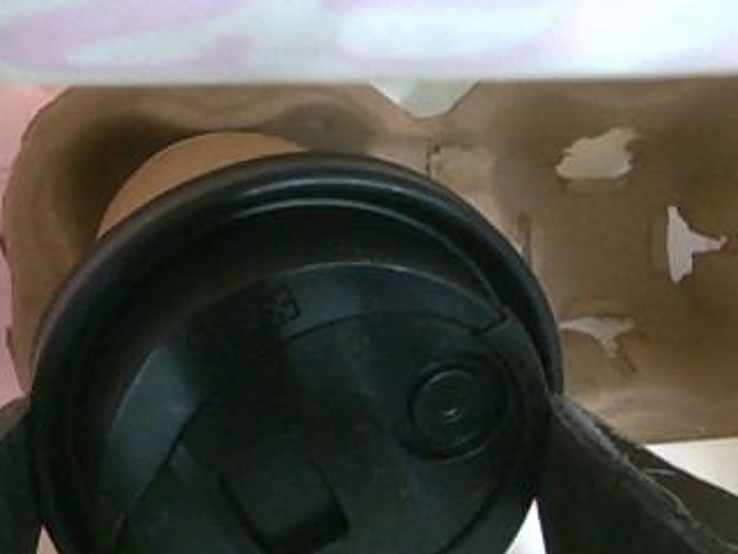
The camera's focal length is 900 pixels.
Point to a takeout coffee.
[297, 414]
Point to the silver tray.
Not in the image.
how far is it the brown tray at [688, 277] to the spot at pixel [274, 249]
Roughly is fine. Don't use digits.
Nineteen centimetres.
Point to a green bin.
Green bin not found.
